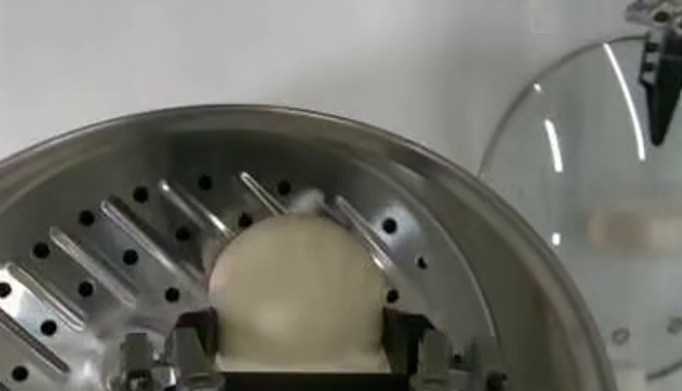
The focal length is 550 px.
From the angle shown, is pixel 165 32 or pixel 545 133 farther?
pixel 545 133

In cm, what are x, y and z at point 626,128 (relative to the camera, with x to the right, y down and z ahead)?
(23.7, -5.6, 49.1)

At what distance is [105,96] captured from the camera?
360 mm

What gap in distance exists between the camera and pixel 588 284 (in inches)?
19.03

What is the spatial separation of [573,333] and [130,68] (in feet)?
1.009

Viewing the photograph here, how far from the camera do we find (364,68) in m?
0.419

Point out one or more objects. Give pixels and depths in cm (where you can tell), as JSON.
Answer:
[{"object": "baozi", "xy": [294, 284]}, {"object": "steamer floor", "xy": [35, 320], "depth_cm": 21.9}]

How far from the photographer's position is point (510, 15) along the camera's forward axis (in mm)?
455

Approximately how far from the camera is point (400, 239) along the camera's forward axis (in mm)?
264

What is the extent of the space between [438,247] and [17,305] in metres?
0.188

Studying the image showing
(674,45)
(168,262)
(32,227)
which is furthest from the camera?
(674,45)

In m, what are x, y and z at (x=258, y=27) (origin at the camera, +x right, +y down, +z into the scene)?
(-0.061, -0.121, 0.392)

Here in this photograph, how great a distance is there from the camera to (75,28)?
0.352m

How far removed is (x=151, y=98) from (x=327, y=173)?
0.604 ft

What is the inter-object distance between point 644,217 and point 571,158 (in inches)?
3.05

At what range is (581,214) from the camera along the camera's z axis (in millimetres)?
483

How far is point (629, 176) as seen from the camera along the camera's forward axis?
49.5 centimetres

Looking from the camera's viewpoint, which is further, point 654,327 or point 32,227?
point 654,327
